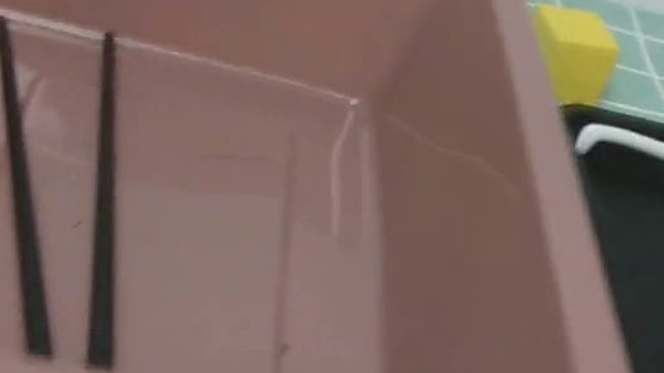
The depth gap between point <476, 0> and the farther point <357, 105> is 7.2 centimeters.
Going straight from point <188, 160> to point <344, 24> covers 9.6 centimeters.
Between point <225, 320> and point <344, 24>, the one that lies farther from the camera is point <344, 24>.
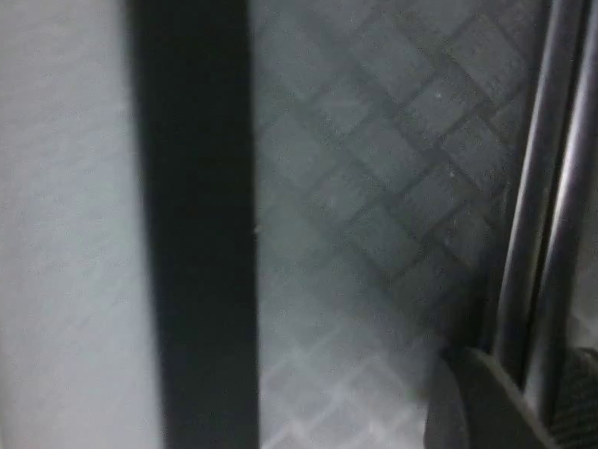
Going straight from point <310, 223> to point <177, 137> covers 3.4 centimeters.
